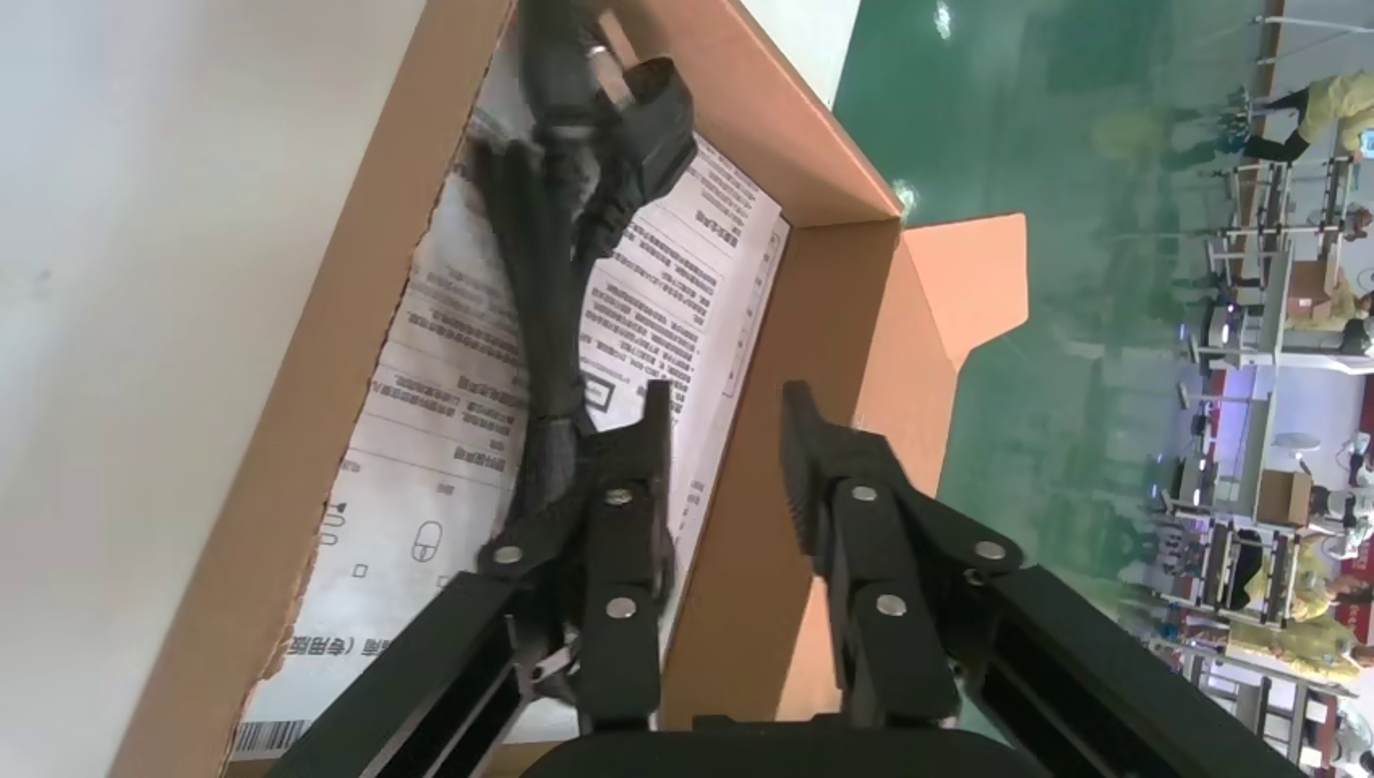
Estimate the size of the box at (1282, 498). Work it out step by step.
True size ≈ 35.4 cm
Edge pixels: (1280, 524), (1286, 473)
Size in pixels = sqrt((1286 - 1280)^2 + (524 - 473)^2) = 51 px
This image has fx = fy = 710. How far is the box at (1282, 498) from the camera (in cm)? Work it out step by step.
Depth = focal length * true size / size in pixels = 710 * 35.4 / 51 = 492.8 cm
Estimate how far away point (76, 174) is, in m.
0.134
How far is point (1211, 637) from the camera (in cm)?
488.4
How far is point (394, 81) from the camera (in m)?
0.176
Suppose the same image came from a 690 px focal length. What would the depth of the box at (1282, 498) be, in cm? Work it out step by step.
Depth = focal length * true size / size in pixels = 690 * 35.4 / 51 = 478.9 cm
